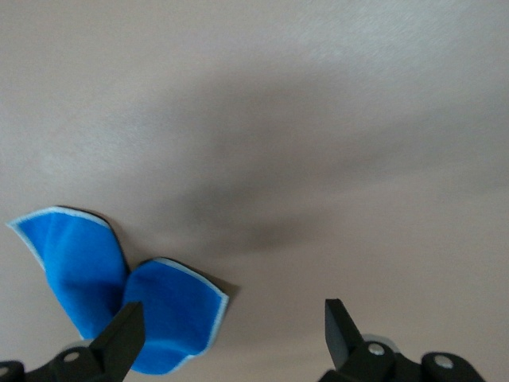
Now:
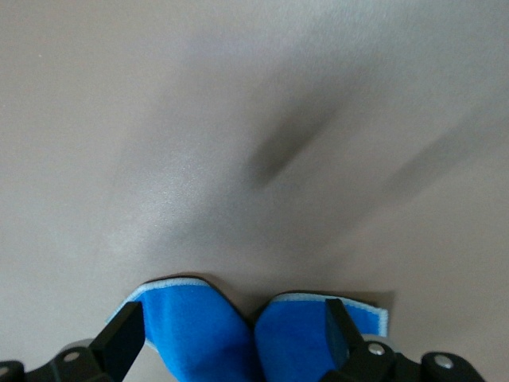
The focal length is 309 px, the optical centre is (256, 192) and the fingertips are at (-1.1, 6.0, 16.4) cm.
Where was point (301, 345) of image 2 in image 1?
[159, 299]
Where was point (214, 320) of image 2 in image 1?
[102, 255]
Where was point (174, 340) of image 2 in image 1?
[63, 257]
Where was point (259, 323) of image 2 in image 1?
[135, 272]
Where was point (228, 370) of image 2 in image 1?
[96, 296]
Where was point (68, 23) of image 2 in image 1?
out of view
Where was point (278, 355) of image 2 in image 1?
[138, 298]
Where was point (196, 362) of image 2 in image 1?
[74, 280]
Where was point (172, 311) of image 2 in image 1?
[71, 236]
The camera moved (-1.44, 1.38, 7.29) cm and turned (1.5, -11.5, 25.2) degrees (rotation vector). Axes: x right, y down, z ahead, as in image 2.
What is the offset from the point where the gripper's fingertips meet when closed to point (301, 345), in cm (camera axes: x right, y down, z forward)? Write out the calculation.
Same point in image 1: (159, 299)
Lens distortion: small
With the camera's turn undone = (159, 299) rotated by (-1.5, 11.5, -25.2) degrees = (276, 323)
Parallax in x = 276 - 301 = -25 px
Pixels from centre = 276 - 256 = 20 px
Depth = (focal length * move right - pixels from centre * move ahead) / parallax = (309 * (-1.44) - 20 * 7.29) / (-25) = (-444.96 - 145.8) / (-25) = -590.76 / (-25) = 23.6 cm
Right of the camera = (x - centre x) * depth / focal length = (301 - 256) * 23.6 / 309 = 3.4 cm
Down from the camera = (y - centre y) * depth / focal length = (345 - 192) * 23.6 / 309 = 11.7 cm
Offset = (right, down, depth) - fingertips = (3.4, 11.7, 23.6) - (-1.1, 6.0, 16.4) = (4.5, 5.7, 7.2) cm
Between the fingers? no
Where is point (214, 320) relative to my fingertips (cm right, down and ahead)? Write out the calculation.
Same point in image 1: (102, 255)
Lens distortion: small, but the parallax is too slight for a reliable depth
Estimated depth: about 23.6 cm
Right of the camera = (x - centre x) * depth / focal length = (214 - 256) * 23.6 / 309 = -3.2 cm
Down from the camera = (y - centre y) * depth / focal length = (320 - 192) * 23.6 / 309 = 9.8 cm
Offset = (right, down, depth) - fingertips = (-3.2, 9.8, 23.6) - (-1.1, 6.0, 16.4) = (-2.1, 3.8, 7.2) cm
Between the fingers? no
